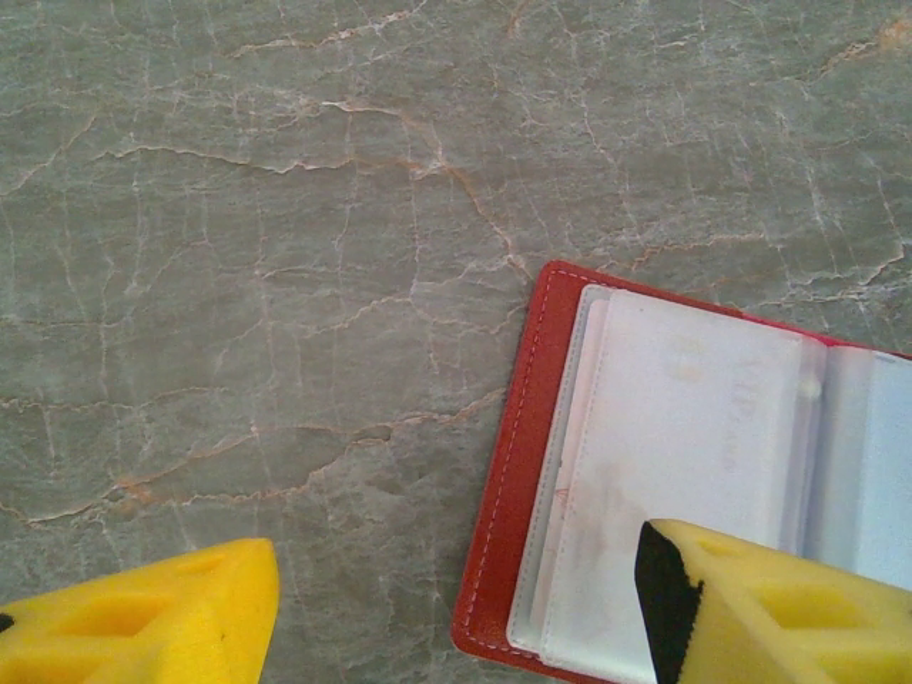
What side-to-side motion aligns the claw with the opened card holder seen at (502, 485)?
right by 1.2 cm
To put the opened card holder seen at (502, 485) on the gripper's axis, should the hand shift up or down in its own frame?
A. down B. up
A
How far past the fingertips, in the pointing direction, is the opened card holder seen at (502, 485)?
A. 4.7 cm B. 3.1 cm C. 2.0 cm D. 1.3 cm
A
